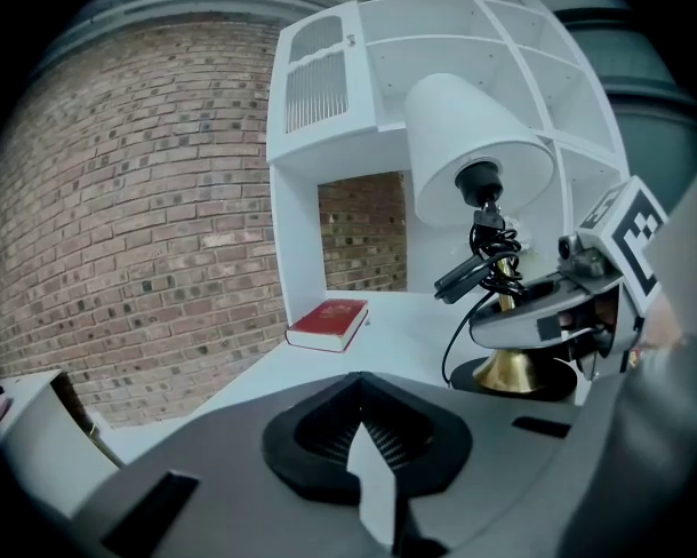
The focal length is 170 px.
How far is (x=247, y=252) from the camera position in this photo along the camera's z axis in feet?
2.014

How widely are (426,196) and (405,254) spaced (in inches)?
37.57

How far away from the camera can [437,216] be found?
0.210 metres

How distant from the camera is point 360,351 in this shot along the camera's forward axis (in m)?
0.406

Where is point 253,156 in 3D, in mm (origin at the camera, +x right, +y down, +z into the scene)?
(-381, -487, 559)

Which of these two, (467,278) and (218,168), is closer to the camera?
(467,278)

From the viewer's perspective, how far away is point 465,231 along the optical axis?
2.399ft

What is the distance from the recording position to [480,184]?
5.10 inches

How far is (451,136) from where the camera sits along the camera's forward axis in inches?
3.85

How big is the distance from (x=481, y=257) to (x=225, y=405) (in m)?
0.456

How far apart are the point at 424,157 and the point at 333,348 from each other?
404 millimetres

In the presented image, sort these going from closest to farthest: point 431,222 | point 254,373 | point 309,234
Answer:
point 431,222, point 254,373, point 309,234

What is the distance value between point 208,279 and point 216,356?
0.314 meters

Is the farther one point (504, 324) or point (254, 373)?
point (254, 373)

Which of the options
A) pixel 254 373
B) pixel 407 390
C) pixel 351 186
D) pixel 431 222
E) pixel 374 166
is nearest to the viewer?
pixel 407 390

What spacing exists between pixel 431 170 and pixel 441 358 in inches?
14.64

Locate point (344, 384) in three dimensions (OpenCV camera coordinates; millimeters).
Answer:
(-3, 58, 86)

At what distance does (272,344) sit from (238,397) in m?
0.454

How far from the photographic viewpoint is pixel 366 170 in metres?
0.507

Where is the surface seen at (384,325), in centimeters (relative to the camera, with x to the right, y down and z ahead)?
(11.3, 14.6, 52.5)

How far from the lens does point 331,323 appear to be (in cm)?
47.1

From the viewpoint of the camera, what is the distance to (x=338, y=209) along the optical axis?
2.589ft

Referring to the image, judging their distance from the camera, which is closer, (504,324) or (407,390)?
(407,390)
